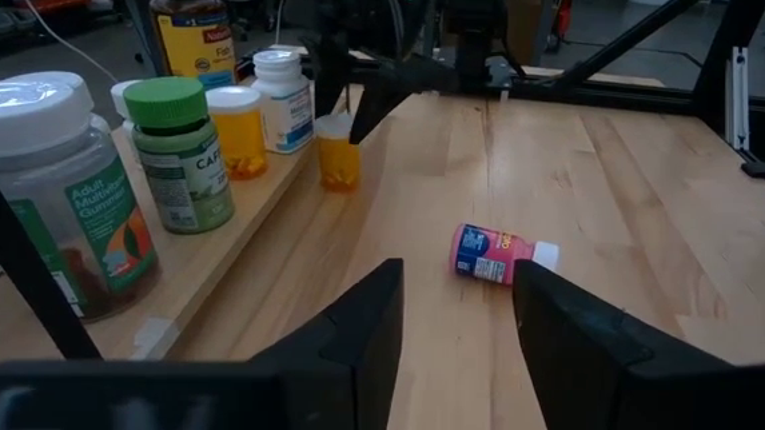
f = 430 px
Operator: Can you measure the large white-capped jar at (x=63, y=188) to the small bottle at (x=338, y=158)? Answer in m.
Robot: 0.232 m
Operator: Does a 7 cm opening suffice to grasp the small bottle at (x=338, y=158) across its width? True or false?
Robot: True
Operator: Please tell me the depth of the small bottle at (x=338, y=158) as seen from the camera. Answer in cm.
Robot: 40.5 cm
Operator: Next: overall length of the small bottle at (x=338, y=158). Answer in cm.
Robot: 7.4 cm
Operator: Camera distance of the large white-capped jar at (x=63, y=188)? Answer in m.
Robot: 0.191 m
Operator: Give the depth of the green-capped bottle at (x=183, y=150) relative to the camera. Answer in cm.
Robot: 26.1 cm
